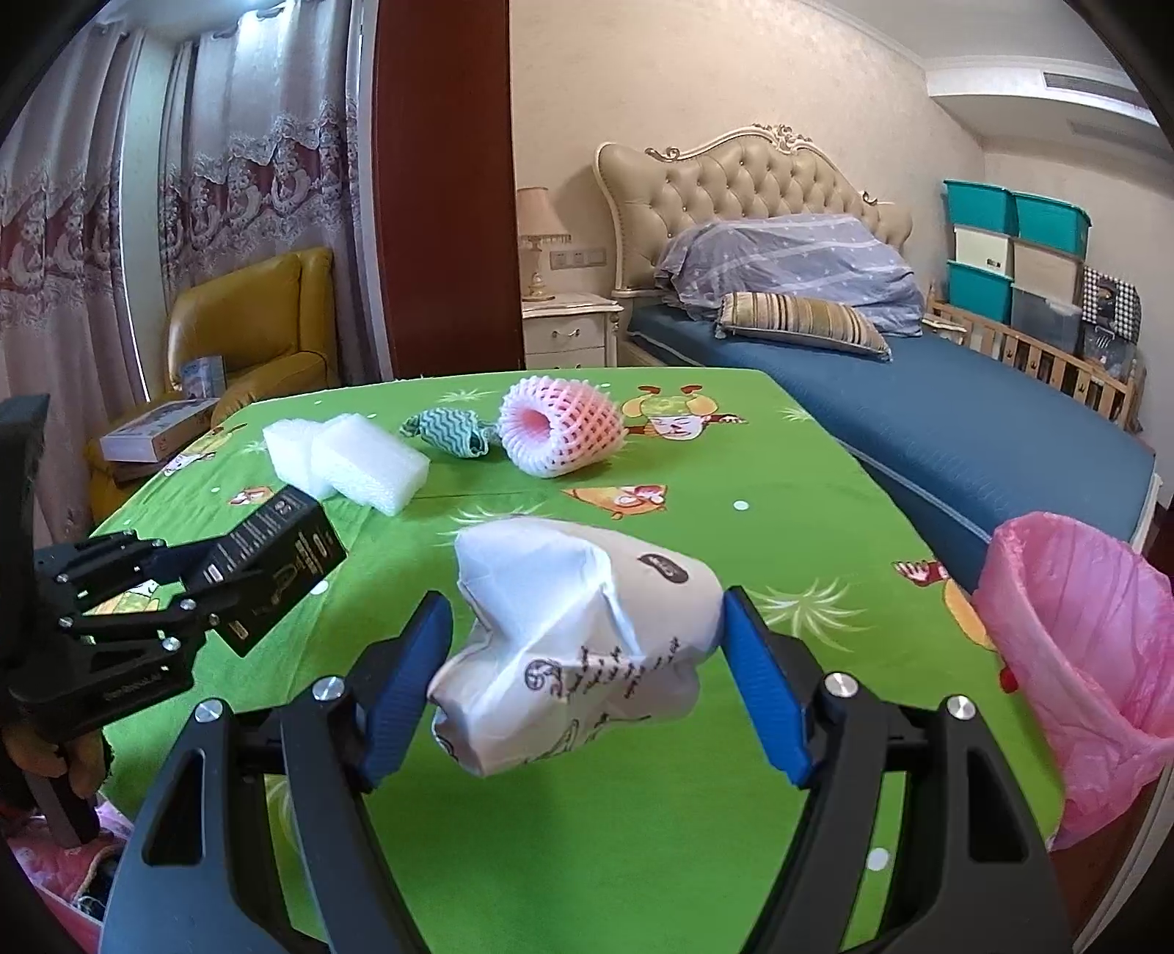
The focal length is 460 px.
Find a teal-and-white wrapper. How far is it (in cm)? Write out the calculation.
Pixel: (447, 432)
Edge pixels: (443, 451), (462, 409)
Apparent size = √((462 - 443)² + (451 - 409)²) = 46 px
Actual size ≈ 3.9 cm
Distance = focal length × actual size / apparent size = 460 × 3.9 / 46 = 39.0 cm
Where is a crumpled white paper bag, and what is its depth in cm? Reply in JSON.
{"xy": [580, 646], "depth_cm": 9.2}
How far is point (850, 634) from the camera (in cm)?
19.5
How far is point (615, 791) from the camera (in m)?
0.142
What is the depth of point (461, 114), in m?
0.617
